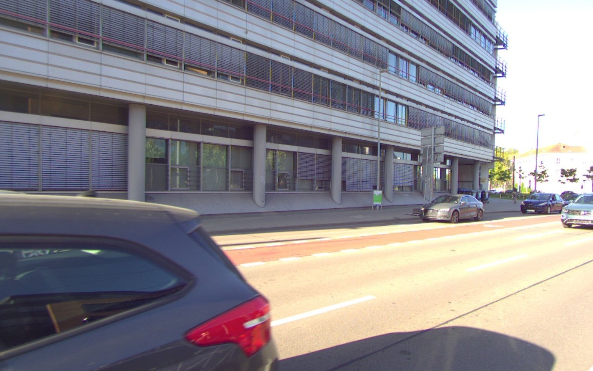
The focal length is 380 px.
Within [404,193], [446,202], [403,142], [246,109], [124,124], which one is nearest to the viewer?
[124,124]

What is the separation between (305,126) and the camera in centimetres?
1996

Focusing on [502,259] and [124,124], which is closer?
[502,259]

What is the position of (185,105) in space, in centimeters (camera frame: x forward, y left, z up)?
(1514, 440, 307)

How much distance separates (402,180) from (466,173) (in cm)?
2084

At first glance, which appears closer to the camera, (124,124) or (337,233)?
(337,233)

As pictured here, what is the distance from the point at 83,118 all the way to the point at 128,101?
5.47 feet

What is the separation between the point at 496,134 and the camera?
4504 cm

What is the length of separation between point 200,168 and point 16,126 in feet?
22.1

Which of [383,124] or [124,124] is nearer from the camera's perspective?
[124,124]

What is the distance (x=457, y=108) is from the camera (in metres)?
33.4

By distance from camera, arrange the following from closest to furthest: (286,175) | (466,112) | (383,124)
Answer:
(286,175) → (383,124) → (466,112)

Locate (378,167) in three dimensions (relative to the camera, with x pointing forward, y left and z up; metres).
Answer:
(24.09, -5.29, 1.12)

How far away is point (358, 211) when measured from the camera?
21667 mm

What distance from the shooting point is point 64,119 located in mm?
13182

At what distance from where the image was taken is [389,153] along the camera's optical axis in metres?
26.8

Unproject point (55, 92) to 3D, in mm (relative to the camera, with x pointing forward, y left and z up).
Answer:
(12915, 8154, 3038)

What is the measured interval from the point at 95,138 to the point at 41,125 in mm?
1668

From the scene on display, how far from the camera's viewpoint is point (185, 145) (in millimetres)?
16726

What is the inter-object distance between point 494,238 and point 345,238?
15.7 feet

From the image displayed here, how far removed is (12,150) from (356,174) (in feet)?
60.1

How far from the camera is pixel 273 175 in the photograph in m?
20.1

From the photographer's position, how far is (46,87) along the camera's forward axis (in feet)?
41.2
